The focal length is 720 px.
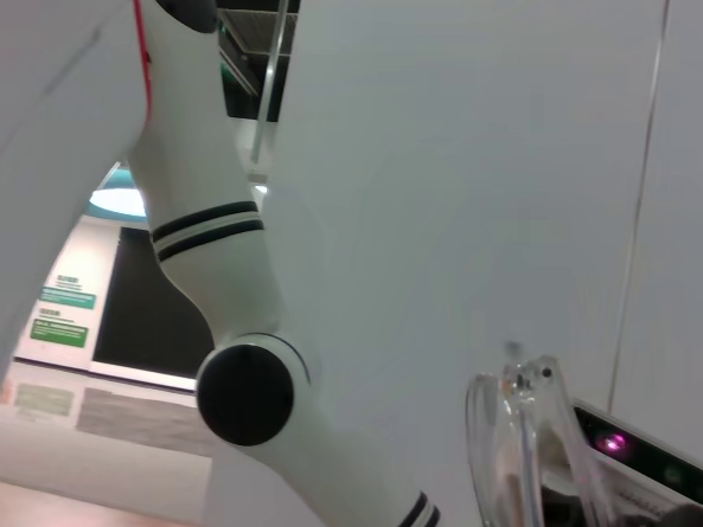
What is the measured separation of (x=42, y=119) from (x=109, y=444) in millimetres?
3995

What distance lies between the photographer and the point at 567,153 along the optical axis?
29.06 inches

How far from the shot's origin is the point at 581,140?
2.420ft

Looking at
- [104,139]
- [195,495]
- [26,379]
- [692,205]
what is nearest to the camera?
[104,139]

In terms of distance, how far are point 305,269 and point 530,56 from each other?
32.4 centimetres

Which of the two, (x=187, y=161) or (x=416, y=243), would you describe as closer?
(x=187, y=161)

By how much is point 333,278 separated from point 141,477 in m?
3.458

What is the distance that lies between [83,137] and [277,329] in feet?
0.530

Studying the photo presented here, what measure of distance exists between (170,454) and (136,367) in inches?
44.26

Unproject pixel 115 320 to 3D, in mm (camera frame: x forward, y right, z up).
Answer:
(5042, -1648, -398)

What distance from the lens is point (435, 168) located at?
754mm

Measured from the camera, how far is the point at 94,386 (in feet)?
16.741

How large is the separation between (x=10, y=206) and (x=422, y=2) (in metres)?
0.599

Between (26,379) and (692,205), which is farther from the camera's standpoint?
(26,379)

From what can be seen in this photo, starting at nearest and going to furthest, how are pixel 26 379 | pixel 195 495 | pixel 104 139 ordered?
pixel 104 139 → pixel 195 495 → pixel 26 379

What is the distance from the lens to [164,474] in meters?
3.882

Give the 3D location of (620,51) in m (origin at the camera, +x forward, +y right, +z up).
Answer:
(0.740, 0.276, 0.218)

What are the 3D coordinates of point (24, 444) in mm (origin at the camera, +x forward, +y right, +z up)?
(3943, -1776, -985)

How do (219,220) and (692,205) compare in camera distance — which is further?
(692,205)

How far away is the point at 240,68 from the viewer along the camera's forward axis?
393.5 centimetres

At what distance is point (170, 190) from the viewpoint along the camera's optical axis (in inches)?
16.49

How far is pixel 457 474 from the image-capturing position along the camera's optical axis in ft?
2.384

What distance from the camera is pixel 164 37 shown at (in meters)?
0.384
